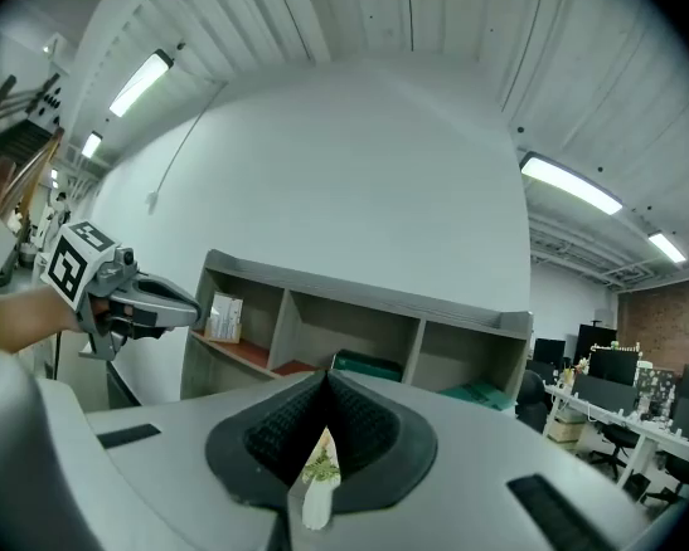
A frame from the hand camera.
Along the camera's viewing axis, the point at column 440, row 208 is 55.9 cm out.
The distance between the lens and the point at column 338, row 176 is 64.3 cm.
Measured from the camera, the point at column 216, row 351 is 57.4 cm away.
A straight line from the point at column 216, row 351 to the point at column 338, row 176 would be 77.7 cm long.
